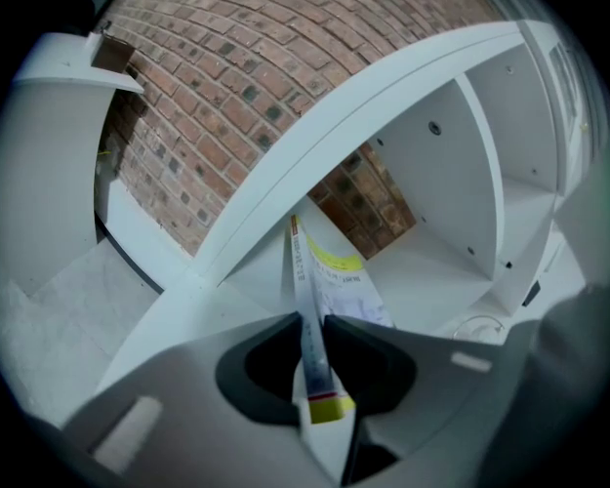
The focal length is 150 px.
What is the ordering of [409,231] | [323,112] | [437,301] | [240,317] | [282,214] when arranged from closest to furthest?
[323,112] < [282,214] < [240,317] < [437,301] < [409,231]

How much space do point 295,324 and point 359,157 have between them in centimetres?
38.6

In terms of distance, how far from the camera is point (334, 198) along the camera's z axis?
0.379 meters

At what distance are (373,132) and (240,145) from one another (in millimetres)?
377

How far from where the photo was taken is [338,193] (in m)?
0.372

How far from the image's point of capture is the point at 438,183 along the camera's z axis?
14.1cm

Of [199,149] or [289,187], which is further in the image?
[199,149]

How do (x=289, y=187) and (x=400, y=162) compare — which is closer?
(x=289, y=187)

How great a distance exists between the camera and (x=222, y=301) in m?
0.114

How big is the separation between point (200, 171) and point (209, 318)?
429 mm

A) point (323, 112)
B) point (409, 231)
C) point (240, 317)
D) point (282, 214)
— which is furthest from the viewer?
point (409, 231)

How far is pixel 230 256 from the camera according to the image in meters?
0.104

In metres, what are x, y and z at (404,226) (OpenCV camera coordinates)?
(0.312, -0.053, 0.406)

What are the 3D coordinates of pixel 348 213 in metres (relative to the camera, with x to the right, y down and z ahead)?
(0.122, -0.086, 0.396)

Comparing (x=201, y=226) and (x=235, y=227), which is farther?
(x=201, y=226)

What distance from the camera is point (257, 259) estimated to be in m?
0.161

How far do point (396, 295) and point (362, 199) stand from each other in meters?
0.257

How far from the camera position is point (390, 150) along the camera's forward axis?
0.631 feet

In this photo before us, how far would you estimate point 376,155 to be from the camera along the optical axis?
1.046 ft

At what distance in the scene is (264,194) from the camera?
82 mm

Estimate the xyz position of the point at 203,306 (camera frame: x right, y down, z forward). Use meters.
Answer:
(-0.083, 0.052, 0.103)

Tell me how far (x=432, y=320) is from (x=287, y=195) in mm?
265

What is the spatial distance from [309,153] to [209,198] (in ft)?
1.432
